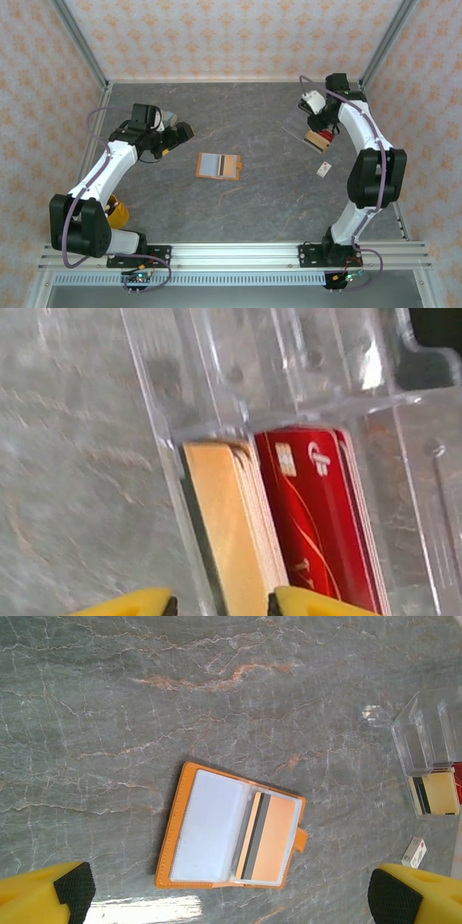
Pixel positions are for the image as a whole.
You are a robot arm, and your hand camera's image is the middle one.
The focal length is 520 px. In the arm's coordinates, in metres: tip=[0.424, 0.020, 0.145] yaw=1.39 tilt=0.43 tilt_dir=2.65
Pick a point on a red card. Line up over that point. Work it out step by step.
Red card: pixel (316, 513)
Spot straight below the gripper: (182, 487)
Gap right in the picture ≈ 0.041 m
Gap up in the picture ≈ 0.000 m
Picture right, in the arm's axes = (cos(yaw), sin(yaw)) = (cos(1.39), sin(1.39)) = (0.180, 0.984)
Picture up, in the arm's axes = (-sin(yaw), cos(yaw)) = (-0.984, 0.180)
Move = gap right * picture right + gap up * picture up = 0.041 * (0.180, 0.984) + 0.000 * (-0.984, 0.180) = (0.007, 0.040) m
New position = tip + move = (0.424, 0.020) + (0.007, 0.040) = (0.431, 0.060) m
Distance to move = sqrt(0.007^2 + 0.040^2) = 0.041 m
Already lined up (within 0.02 m)? 0.041 >= 0.02, so no
